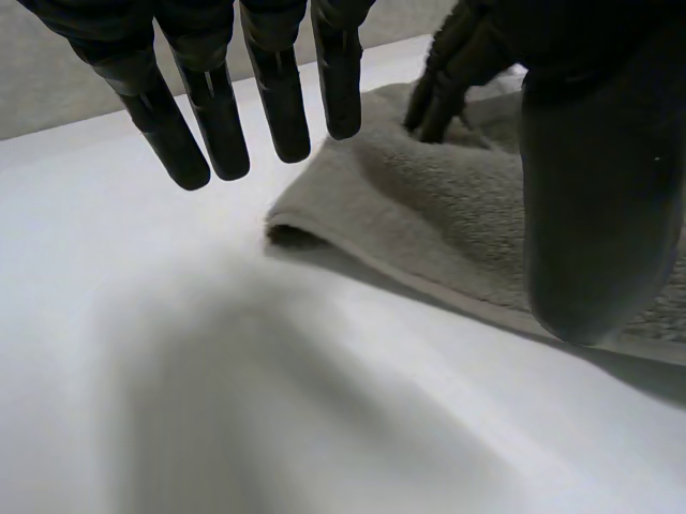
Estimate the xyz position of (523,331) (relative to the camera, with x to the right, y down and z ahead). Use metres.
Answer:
(0.110, 0.044, 0.257)

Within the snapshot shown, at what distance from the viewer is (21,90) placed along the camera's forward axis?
55.2 centimetres

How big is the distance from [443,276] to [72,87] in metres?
0.597

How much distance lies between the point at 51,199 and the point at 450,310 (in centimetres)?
39.8

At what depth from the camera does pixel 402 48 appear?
833 mm

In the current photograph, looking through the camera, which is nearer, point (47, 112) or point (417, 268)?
point (417, 268)

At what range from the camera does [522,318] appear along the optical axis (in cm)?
25.2

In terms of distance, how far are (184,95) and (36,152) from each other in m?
0.231

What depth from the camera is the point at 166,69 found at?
64.0cm

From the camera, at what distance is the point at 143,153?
0.488 meters

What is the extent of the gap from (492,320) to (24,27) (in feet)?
2.149

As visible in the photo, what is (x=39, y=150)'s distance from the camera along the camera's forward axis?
0.518 meters

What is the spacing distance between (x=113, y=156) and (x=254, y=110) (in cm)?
19.0

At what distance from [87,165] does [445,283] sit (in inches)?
16.82

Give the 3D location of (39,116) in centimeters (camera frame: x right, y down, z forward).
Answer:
(-42.0, -19.9, 57.4)

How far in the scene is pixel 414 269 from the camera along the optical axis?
0.914ft

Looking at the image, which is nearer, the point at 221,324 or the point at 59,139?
the point at 221,324

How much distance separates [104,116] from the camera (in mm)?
609

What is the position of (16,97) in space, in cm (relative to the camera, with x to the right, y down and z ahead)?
(-43.4, -21.6, 55.2)

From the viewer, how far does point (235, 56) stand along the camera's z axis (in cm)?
69.3
